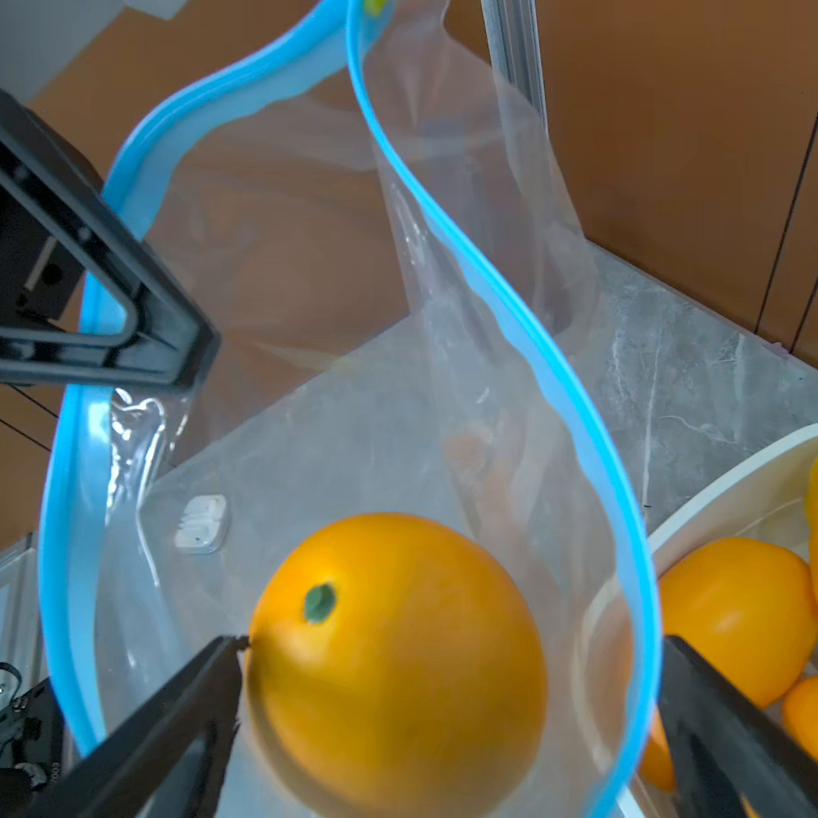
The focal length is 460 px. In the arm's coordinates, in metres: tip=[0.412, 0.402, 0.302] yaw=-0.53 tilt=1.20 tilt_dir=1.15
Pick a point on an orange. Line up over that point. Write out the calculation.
Orange: at (395, 666)
Where the gripper would land: (450, 660)
Offset right in the image ≈ -0.007 m
Offset up in the image ≈ -0.003 m
Image right, in the arm's axes = (cos(yaw), sin(yaw)) = (cos(-0.53), sin(-0.53)) = (0.863, -0.506)
Image up, in the arm's axes = (-sin(yaw), cos(yaw)) = (0.506, 0.863)
Move = offset right × image right + offset up × image up = -0.007 × (0.863, -0.506) + (-0.003) × (0.506, 0.863) = (-0.008, 0.001) m
Target = tip + move = (0.412, 0.402) + (-0.008, 0.001) = (0.404, 0.403) m
Length of the move = √((-0.008)² + 0.001²) = 0.008 m
Lined up already (within 0.02 m)? 0.008 < 0.02, so yes
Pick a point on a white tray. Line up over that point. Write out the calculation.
White tray: at (797, 454)
Where the gripper would land: (450, 660)
Offset right in the image ≈ 0.183 m
Offset up in the image ≈ 0.152 m
Image right, in the arm's axes = (cos(yaw), sin(yaw)) = (cos(-0.53), sin(-0.53)) = (0.863, -0.506)
Image up, in the arm's axes = (-sin(yaw), cos(yaw)) = (0.506, 0.863)
Move = offset right × image right + offset up × image up = 0.183 × (0.863, -0.506) + 0.152 × (0.506, 0.863) = (0.235, 0.039) m
Target = tip + move = (0.412, 0.402) + (0.235, 0.039) = (0.647, 0.441) m
Length of the move = √(0.235² + 0.039²) = 0.238 m
Lined up already (within 0.02 m)? 0.238 ≥ 0.02, so no
